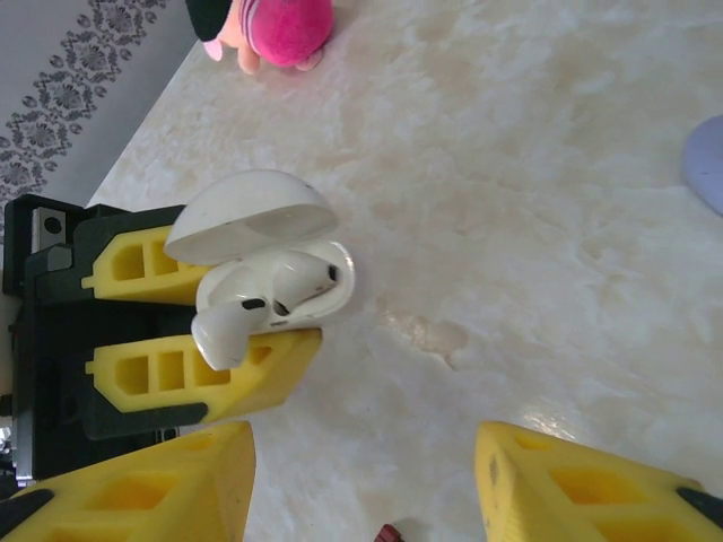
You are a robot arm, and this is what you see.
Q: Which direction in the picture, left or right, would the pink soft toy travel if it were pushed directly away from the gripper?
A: left
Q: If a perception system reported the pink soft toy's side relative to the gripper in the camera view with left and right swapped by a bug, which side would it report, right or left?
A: right
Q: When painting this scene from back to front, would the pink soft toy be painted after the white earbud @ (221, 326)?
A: no
